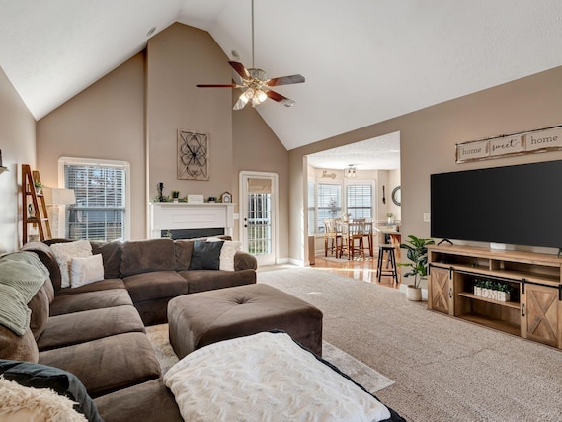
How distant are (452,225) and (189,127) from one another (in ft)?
15.6

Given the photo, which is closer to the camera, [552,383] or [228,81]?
[552,383]

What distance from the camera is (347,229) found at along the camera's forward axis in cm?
791

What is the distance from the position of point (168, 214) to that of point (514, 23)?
5.34 metres

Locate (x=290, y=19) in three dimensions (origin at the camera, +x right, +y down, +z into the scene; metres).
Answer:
(0.14, -2.73, 4.42)

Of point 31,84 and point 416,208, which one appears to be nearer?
point 31,84

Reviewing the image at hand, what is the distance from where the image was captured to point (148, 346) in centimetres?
185

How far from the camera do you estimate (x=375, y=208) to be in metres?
9.33

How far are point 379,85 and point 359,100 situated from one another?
49cm

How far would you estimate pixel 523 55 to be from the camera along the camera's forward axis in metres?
3.11

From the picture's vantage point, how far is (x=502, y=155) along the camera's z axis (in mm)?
3471

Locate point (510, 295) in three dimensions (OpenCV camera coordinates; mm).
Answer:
(2411, 884, 3262)

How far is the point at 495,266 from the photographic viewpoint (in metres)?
3.34

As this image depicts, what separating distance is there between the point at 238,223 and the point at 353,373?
467 centimetres

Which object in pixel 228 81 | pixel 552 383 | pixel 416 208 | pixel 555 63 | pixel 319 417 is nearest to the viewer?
pixel 319 417

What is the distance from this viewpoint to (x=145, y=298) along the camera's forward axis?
3.30m

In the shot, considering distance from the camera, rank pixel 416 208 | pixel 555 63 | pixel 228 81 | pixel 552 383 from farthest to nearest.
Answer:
1. pixel 228 81
2. pixel 416 208
3. pixel 555 63
4. pixel 552 383

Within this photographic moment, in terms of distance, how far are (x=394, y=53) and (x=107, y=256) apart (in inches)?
171

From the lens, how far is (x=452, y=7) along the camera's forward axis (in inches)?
123

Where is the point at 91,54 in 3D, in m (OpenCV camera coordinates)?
(-2.40, -1.97, 3.90)

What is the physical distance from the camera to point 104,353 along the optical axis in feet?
5.51

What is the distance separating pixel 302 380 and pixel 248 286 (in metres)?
1.86

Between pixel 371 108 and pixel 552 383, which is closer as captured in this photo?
pixel 552 383
